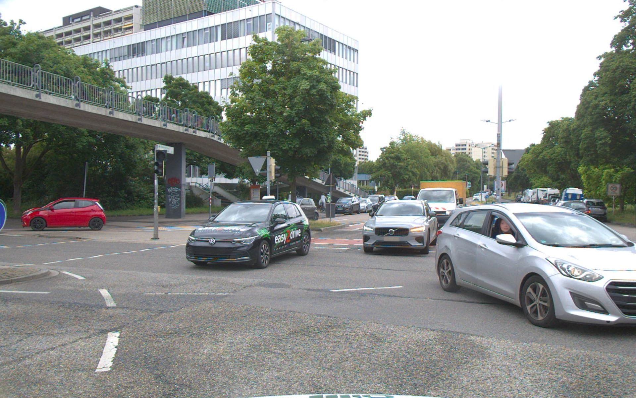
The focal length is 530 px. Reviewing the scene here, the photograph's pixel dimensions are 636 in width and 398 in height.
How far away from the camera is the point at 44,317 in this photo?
22.1 feet

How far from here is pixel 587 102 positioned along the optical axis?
35.7m

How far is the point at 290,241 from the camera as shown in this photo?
13139mm

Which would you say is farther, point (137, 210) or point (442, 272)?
point (137, 210)

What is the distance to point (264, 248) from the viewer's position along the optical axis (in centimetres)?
1168

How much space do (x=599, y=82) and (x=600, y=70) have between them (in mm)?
1579

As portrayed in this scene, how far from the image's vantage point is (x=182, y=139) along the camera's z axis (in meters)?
33.7

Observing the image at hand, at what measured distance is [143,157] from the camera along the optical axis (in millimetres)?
41256

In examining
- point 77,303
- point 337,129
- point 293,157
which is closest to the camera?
point 77,303

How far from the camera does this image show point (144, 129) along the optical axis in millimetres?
30124

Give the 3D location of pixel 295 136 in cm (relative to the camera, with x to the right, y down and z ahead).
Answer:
(-127, -257, 2455)

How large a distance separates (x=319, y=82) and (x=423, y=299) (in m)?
17.2

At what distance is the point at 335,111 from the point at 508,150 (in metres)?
8.73

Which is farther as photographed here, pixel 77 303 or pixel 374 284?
pixel 374 284

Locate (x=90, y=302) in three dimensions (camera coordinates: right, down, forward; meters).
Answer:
(-3.37, 1.48, 7.75)

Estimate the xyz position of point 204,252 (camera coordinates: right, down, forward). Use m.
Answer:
(-2.59, 1.18, 11.71)

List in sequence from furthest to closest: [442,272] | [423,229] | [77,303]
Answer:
[423,229] → [442,272] → [77,303]

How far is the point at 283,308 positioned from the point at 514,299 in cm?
316

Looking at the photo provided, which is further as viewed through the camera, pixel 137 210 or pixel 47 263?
pixel 137 210

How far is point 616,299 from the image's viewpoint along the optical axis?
6.03 meters

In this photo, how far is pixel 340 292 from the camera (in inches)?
356

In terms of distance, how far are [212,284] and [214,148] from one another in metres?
28.6

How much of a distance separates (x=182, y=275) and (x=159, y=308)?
3532 mm
